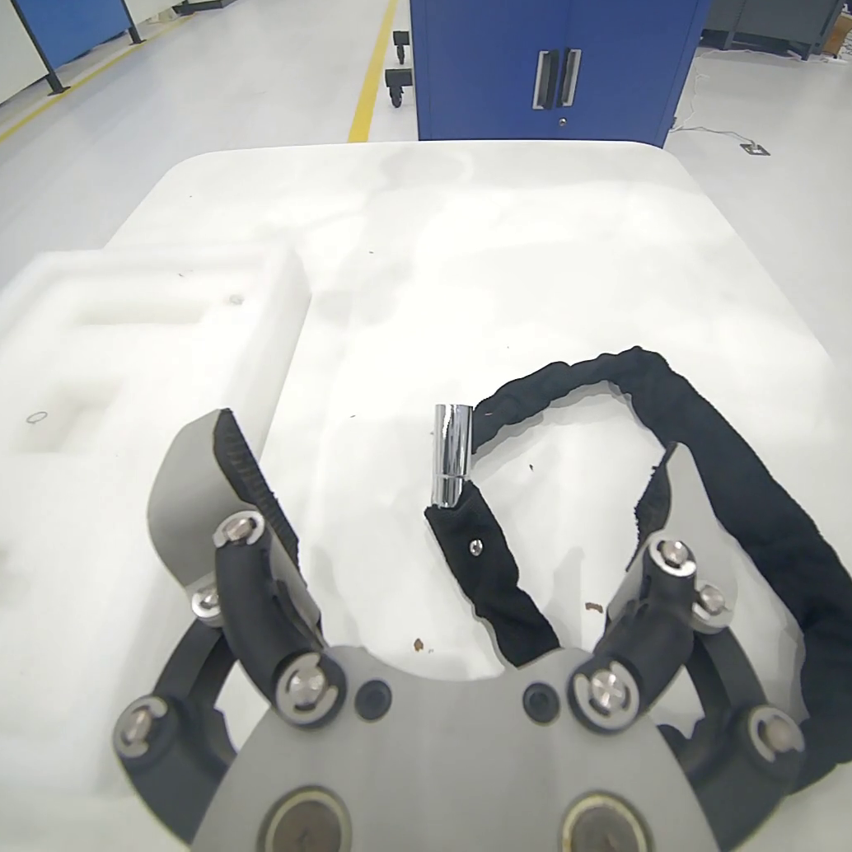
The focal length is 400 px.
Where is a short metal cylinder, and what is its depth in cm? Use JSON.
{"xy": [453, 453], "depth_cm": 18.7}
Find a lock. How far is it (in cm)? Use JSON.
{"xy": [780, 510], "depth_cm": 18.2}
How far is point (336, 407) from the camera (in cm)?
24.8
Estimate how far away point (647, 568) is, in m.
0.082
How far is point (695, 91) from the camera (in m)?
2.389
